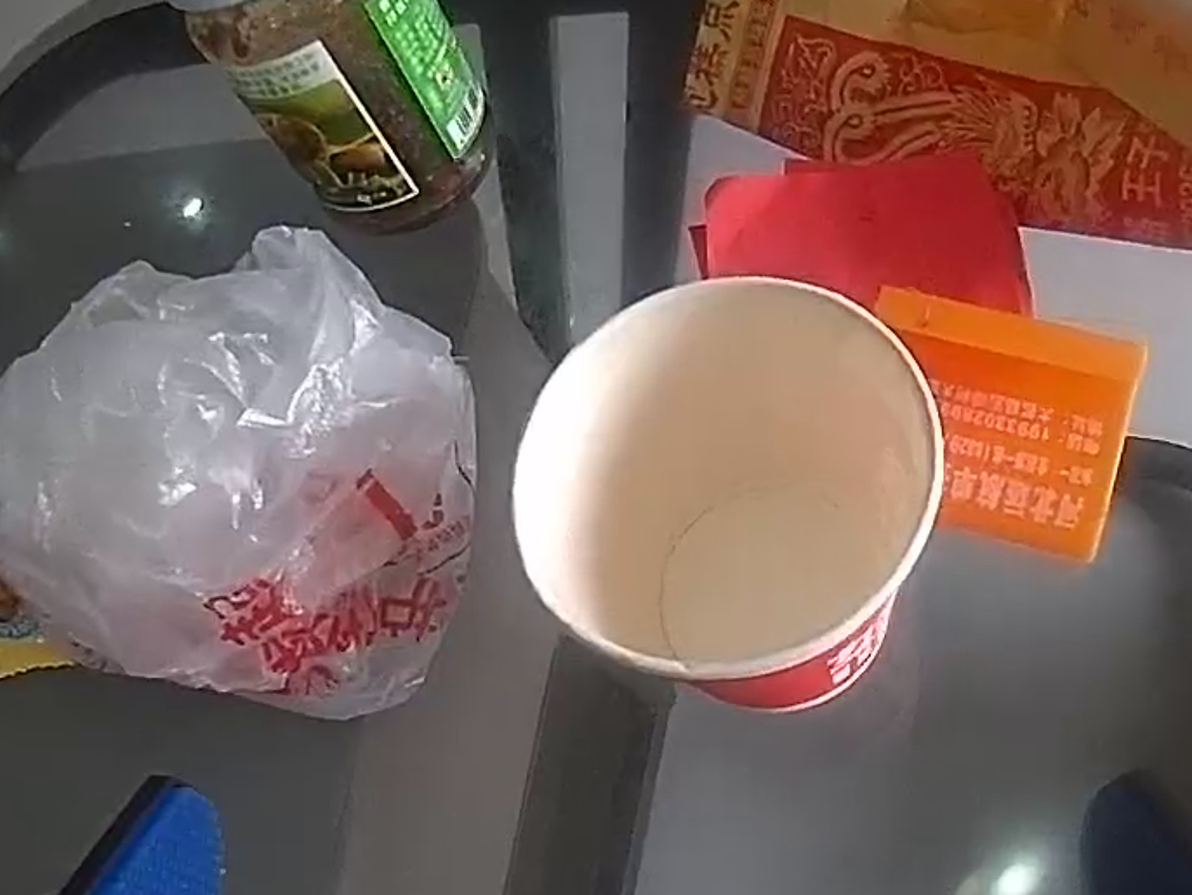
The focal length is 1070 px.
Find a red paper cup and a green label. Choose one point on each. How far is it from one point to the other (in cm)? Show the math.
Red paper cup: at (728, 475), depth ~ 18.0 cm
Green label: at (409, 19), depth ~ 25.7 cm
Gap in the image plane ~ 14.5 cm
Depth gap = 25.7 - 18.0 = 7.7 cm
Straight-line distance = sqrt(gap in the image plane**2 + depth gap**2) = sqrt(14.5**2 + 7.7**2) = 16.4 cm
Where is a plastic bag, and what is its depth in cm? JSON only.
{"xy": [226, 475], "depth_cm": 20.3}
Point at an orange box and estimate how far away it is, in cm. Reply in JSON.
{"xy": [1036, 404], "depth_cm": 22.5}
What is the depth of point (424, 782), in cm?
34.9
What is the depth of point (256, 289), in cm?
21.3
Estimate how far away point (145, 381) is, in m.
0.198
